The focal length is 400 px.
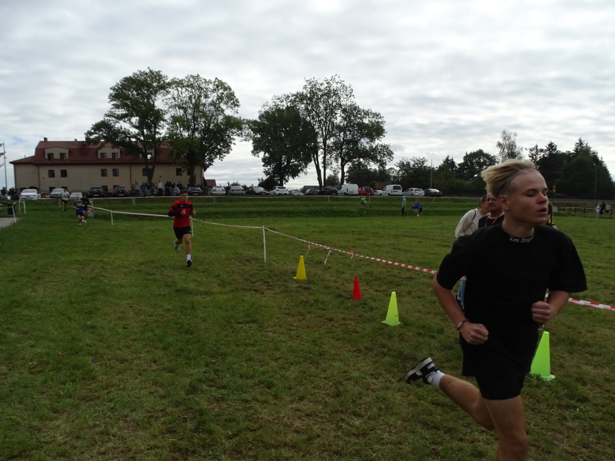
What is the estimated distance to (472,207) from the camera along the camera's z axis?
43998mm

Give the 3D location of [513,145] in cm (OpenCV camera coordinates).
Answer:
(3698, -1525, 7230)

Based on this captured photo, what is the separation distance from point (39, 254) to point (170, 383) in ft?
33.9

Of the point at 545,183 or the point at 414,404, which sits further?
the point at 414,404

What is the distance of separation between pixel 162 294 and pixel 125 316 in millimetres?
1403

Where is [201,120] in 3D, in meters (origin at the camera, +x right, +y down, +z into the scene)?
(-14.74, -15.26, 55.52)

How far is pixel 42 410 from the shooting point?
3.74m

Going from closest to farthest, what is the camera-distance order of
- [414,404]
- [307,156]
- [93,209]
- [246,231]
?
[414,404] → [246,231] → [93,209] → [307,156]

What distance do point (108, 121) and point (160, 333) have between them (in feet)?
179

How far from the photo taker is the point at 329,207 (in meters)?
37.9

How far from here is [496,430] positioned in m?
2.38

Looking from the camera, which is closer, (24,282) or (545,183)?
(545,183)

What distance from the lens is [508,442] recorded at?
2.33 meters

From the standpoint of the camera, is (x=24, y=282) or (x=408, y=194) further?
(x=408, y=194)

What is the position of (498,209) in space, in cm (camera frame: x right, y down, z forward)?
(194, -22, 409)

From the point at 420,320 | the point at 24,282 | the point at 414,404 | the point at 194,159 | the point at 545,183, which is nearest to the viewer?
the point at 545,183

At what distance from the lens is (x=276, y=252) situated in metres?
12.9

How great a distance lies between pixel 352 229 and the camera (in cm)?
2127

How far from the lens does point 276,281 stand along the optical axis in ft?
30.1

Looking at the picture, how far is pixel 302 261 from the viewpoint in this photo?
929cm

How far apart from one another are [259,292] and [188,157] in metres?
50.3

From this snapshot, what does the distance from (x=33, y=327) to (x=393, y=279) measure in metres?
7.03

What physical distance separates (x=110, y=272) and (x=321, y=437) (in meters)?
8.10
